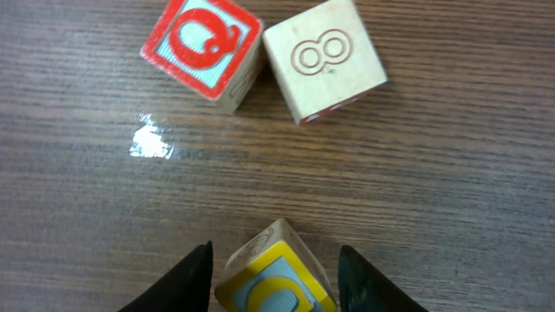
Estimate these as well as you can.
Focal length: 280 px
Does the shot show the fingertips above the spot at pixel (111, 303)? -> yes
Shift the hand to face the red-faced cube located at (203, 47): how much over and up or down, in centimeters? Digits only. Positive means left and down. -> 2.2, -6.5
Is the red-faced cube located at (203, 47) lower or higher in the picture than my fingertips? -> higher
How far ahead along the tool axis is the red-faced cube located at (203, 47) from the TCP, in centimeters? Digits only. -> 2.2
